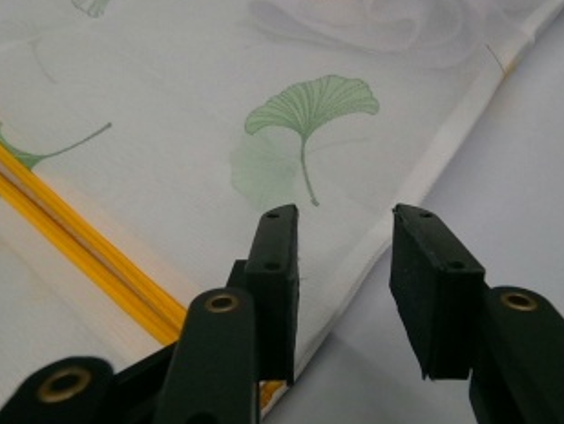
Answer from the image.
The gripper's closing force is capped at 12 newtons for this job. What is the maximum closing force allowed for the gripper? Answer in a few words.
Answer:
12 newtons
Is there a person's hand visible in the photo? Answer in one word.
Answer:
No
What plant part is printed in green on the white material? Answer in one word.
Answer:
Leaf
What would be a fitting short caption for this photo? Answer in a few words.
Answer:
Gripper above leaf-print fabric
dist the point at (x=533, y=79) to the point at (x=154, y=108), in cm?
Answer:
22 cm
